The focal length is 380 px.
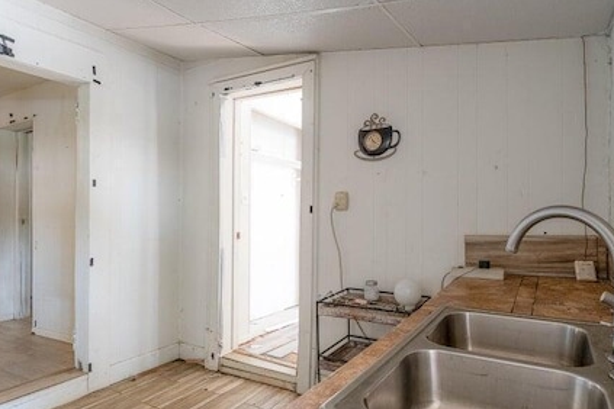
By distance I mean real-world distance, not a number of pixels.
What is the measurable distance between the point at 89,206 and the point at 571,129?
3.12m

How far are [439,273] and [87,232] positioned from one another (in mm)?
2386

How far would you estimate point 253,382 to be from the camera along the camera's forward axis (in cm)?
286

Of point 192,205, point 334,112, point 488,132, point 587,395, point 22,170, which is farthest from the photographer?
point 22,170

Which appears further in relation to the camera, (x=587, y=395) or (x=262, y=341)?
(x=262, y=341)

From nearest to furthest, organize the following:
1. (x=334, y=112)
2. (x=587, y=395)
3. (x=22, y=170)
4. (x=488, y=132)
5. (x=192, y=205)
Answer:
(x=587, y=395) → (x=488, y=132) → (x=334, y=112) → (x=192, y=205) → (x=22, y=170)

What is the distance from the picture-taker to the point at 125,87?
3001mm

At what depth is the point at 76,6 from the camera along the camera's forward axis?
2431 mm

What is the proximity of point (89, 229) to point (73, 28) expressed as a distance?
1.31 m

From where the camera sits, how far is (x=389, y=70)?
257cm

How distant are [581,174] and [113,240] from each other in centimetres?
312

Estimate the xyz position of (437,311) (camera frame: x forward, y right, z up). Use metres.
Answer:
(1.31, 0.48, -0.39)

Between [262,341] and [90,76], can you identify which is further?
[262,341]

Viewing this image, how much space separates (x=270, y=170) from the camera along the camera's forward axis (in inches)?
170

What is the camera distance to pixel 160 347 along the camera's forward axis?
3.19 meters

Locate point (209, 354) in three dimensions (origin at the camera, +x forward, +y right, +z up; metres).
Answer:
(3.12, -0.76, -1.21)

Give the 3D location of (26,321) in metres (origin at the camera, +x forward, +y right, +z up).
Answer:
(4.39, -2.96, -1.26)

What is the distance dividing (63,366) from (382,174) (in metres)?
2.74

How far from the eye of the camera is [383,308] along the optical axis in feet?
7.24

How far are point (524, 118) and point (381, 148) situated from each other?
2.94 ft

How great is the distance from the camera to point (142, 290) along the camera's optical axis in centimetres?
309

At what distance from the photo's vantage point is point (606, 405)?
0.68 meters
